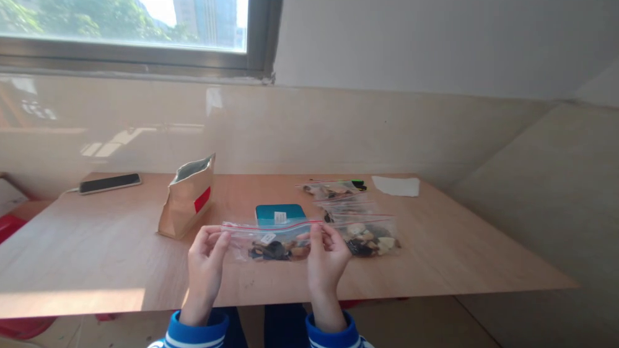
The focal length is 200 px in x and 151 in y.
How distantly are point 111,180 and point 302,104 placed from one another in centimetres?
67.1

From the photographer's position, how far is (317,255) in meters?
0.28

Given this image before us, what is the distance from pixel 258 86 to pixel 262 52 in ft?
0.30

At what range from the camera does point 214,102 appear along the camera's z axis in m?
1.14

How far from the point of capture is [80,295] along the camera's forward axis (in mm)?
233

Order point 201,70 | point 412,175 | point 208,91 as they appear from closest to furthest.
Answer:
point 201,70, point 412,175, point 208,91

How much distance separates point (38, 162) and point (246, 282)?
1.84 m

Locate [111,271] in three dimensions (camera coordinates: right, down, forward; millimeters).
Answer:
(-377, 252, 282)

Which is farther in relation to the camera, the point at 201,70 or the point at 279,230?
the point at 201,70

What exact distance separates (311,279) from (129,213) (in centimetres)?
49.7

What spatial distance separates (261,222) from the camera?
473 mm

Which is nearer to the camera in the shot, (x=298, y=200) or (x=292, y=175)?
(x=298, y=200)

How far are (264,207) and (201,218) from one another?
0.17 m

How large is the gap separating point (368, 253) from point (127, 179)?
2.463ft

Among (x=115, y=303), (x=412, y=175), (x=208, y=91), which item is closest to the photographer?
(x=115, y=303)

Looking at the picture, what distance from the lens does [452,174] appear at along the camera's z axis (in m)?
0.92

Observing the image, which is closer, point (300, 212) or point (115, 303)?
point (115, 303)

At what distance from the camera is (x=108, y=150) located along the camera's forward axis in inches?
63.24

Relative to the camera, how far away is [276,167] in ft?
2.31

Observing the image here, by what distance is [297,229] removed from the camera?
12.11 inches

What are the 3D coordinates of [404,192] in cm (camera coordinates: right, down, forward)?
(30.9, 9.0, 77.5)

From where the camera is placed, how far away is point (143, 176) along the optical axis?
547 mm

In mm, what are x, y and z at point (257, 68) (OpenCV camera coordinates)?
(-131, -347, 503)
